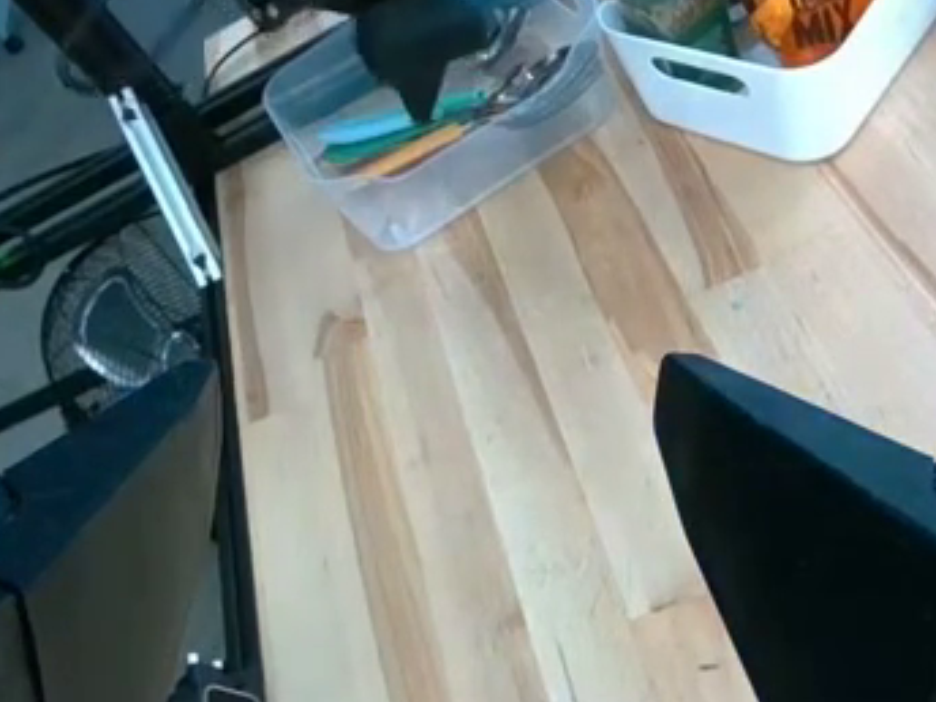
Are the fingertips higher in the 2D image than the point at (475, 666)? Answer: yes
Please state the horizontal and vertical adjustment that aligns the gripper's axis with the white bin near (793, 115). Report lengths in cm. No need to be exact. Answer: 20 cm right, then 4 cm down
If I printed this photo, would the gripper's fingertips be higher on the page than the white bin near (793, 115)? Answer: no
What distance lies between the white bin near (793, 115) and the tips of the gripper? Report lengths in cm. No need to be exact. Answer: 41 cm
